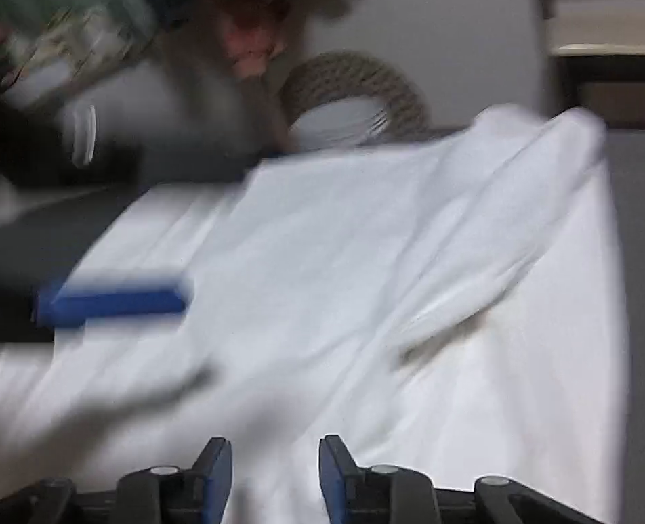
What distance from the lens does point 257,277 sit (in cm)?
34.7

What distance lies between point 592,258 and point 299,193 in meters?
0.24

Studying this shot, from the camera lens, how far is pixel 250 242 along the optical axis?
389 mm

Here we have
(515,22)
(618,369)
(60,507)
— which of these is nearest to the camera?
(60,507)

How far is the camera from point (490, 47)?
1.31 meters

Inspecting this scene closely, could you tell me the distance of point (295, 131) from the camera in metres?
1.31

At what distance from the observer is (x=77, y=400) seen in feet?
0.96

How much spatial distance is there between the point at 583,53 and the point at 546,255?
76.9cm

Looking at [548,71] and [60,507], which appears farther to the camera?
[548,71]

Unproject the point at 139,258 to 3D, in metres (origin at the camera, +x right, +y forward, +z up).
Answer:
(-0.156, 0.420, 0.005)

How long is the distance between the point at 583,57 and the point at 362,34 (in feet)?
2.48

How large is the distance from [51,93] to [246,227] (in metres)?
0.90

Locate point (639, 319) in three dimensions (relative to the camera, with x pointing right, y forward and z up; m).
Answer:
(0.162, 0.223, -0.023)

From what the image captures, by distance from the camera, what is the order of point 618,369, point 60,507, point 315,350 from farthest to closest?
point 315,350 → point 618,369 → point 60,507

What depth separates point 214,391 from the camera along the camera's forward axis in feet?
0.87

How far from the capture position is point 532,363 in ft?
0.72

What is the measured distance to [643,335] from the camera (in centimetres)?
21.5

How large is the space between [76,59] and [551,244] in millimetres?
1189

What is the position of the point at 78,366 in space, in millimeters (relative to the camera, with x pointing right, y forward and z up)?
(-170, 322, -70)

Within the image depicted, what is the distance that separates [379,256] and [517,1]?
4.040 feet

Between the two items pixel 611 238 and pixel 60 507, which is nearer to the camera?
pixel 60 507

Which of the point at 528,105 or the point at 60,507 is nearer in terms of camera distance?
the point at 60,507

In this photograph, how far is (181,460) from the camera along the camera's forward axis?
0.23 m
